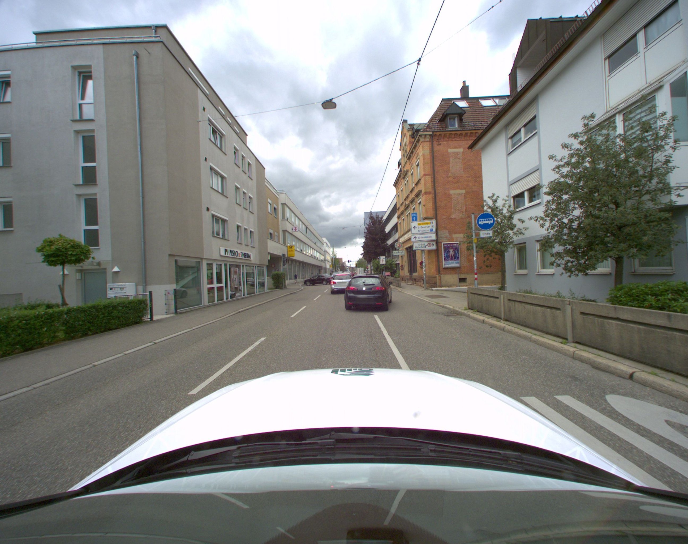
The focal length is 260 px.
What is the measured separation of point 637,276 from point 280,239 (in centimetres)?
3604

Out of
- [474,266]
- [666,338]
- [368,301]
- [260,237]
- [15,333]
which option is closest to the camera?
[666,338]

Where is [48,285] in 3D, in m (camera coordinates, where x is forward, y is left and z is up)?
(11.14, 12.97, -0.63)

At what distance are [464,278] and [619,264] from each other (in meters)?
13.4

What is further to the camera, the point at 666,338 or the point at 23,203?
the point at 23,203

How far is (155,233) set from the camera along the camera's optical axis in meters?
11.1

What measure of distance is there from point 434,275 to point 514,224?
8.93 metres

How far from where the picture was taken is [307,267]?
201 ft

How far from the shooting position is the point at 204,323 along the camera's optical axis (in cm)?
930

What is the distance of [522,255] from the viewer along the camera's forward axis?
12387 millimetres

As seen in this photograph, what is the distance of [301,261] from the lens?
50.3m

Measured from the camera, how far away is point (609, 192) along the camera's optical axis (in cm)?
630

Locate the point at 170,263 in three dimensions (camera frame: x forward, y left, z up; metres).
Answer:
(11.26, 7.82, 0.30)

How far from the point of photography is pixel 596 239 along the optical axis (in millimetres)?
6487

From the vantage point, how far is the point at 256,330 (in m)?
7.58

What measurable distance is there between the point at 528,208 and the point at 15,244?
22.3 metres

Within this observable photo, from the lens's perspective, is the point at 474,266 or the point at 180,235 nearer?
the point at 180,235

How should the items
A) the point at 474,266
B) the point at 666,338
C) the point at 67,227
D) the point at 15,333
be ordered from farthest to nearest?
the point at 474,266, the point at 67,227, the point at 15,333, the point at 666,338

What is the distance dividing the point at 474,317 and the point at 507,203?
7.68 metres

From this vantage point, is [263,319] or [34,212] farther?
[34,212]

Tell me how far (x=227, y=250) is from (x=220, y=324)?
8.32 metres

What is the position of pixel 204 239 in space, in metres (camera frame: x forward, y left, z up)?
(13.80, 7.76, 1.64)

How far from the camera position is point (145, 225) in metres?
11.1
